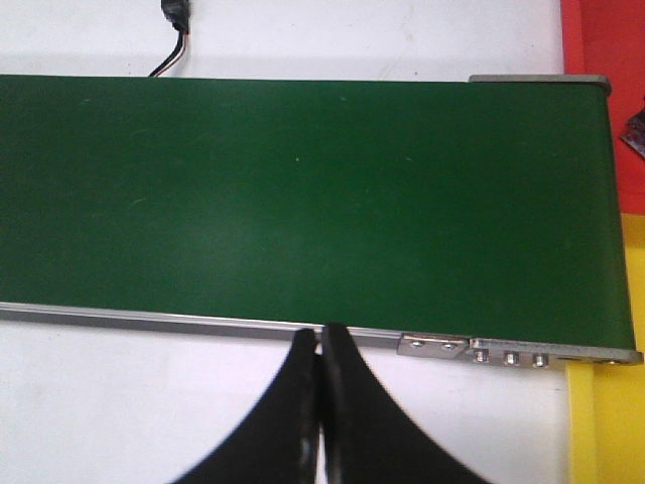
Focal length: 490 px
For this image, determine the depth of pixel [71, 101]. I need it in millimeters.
313mm.
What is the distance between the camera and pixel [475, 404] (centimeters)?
29.7cm.
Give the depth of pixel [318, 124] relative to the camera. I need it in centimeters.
29.3cm.
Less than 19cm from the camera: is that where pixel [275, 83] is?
No.
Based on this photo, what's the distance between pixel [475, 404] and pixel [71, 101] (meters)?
0.309m.
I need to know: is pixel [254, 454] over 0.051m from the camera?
Yes.
